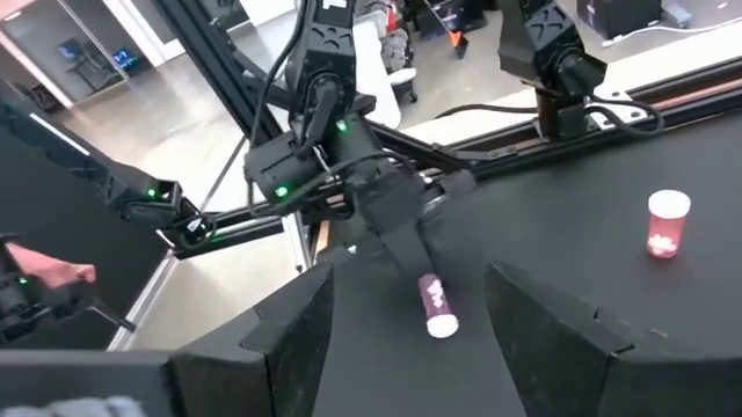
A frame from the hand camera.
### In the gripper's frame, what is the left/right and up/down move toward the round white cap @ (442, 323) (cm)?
5.5 centimetres to the right and 17.0 centimetres down

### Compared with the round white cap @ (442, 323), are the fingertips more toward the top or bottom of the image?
top

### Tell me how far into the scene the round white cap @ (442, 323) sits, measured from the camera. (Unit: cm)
35.8 centimetres

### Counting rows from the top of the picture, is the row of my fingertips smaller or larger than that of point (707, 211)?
larger

